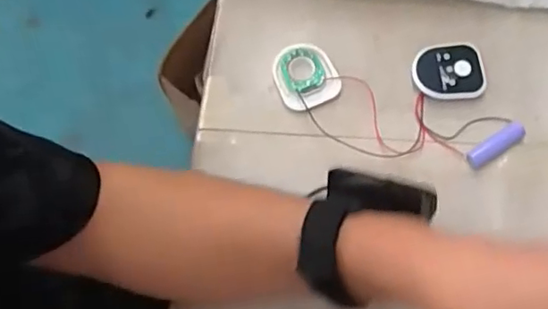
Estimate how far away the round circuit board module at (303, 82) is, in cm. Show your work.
Endpoints: (291, 45), (318, 107)
Physical size: about 5.5 cm
Size in pixels = sqrt((318 - 291)^2 + (107 - 45)^2) = 68 px
Focal length: about 570 px
Depth = focal length * physical size / size in pixels = 570 * 5.5 / 68 = 46.1 cm
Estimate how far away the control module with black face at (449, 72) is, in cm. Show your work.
Endpoints: (411, 73), (485, 73)
Physical size: about 6.0 cm
Size in pixels = 485 - 411 = 74 px
Depth = focal length * physical size / size in pixels = 570 * 6.0 / 74 = 46.2 cm
